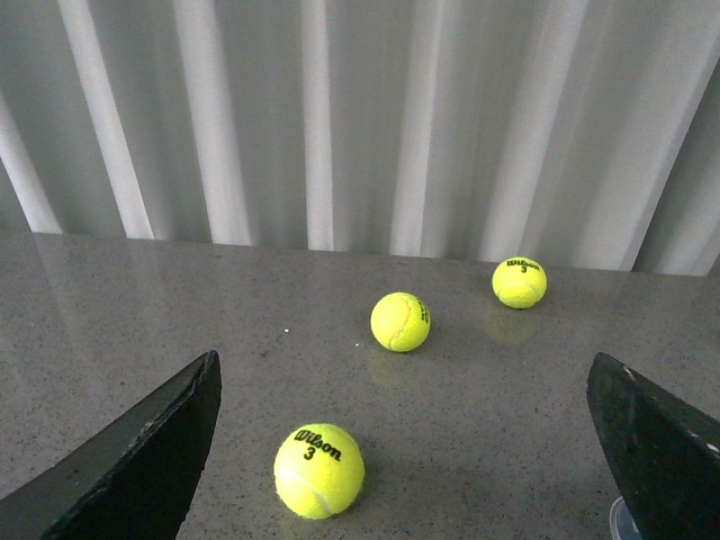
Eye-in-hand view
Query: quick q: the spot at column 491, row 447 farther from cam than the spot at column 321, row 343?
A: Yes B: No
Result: B
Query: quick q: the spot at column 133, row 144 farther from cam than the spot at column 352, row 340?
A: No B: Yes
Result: B
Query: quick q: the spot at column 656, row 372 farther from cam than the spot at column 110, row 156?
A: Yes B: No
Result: B
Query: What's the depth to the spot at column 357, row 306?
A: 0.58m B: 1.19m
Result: A
